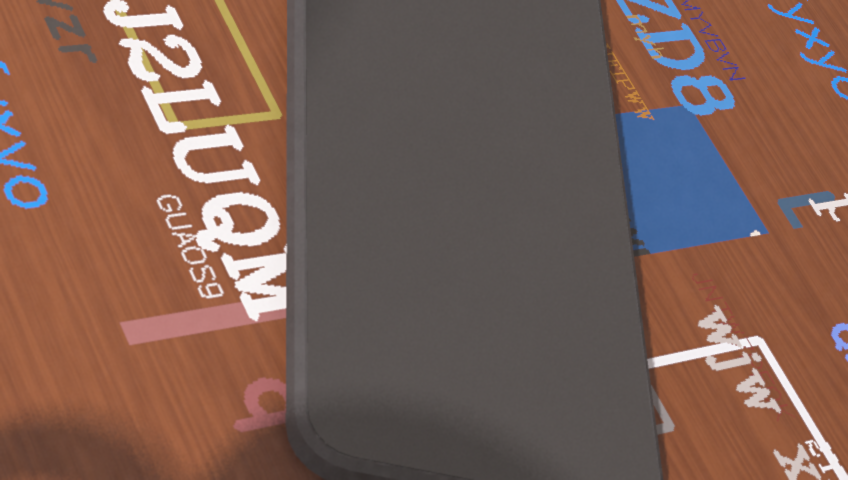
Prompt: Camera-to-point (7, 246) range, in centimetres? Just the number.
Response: 39.7

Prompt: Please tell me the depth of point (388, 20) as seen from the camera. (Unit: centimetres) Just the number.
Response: 46.5

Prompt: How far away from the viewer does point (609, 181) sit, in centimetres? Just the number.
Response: 46.1

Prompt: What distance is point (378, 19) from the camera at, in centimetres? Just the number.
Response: 46.4

